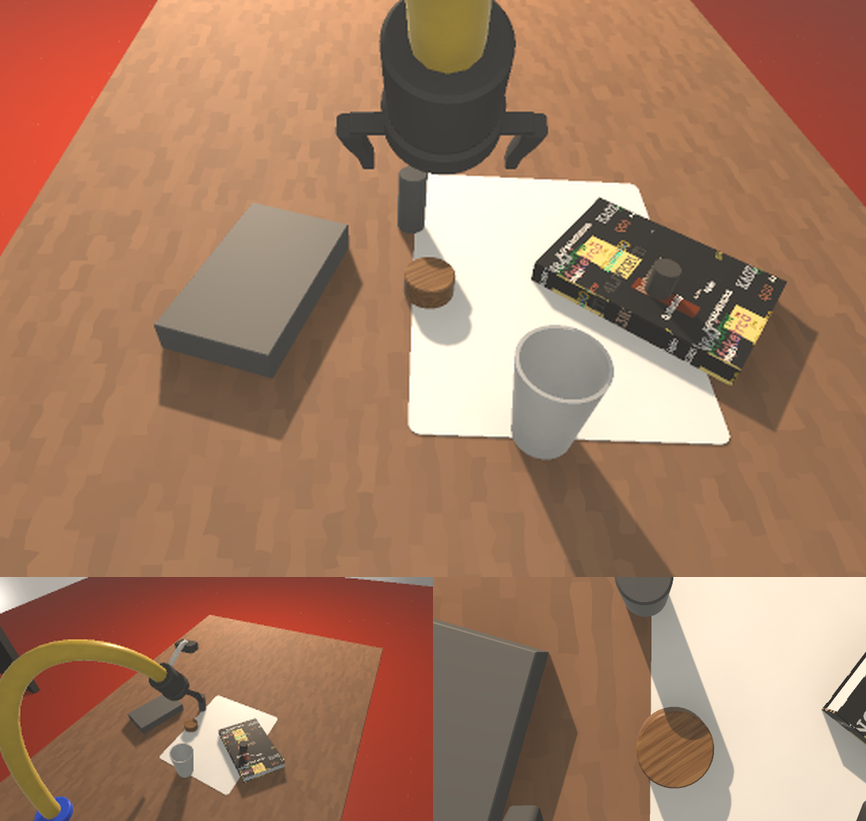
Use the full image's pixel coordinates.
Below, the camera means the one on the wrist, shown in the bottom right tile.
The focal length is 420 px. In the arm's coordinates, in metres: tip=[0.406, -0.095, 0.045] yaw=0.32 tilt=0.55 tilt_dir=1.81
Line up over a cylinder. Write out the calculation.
Cylinder: pixel (674, 747)
Going straight down, the gripper lands at: (678, 741)
Gap right in the image ≈ -0.003 m
Gap up in the image ≈ -0.004 m
Image right, in the arm's axes = (cos(yaw), sin(yaw)) = (cos(0.32), sin(0.32)) = (0.949, 0.315)
Image up, in the arm's axes = (-sin(yaw), cos(yaw)) = (-0.315, 0.949)
Move = gap right × image right + gap up × image up = -0.003 × (0.949, 0.315) + (-0.004) × (-0.315, 0.949) = (-0.002, -0.005) m
Target = tip + move = (0.406, -0.095) + (-0.002, -0.005) = (0.404, -0.100) m
Distance to move = √((-0.002)² + (-0.005)²) = 0.005 m
Lined up already (within 0.02 m)? 0.005 < 0.02, so yes
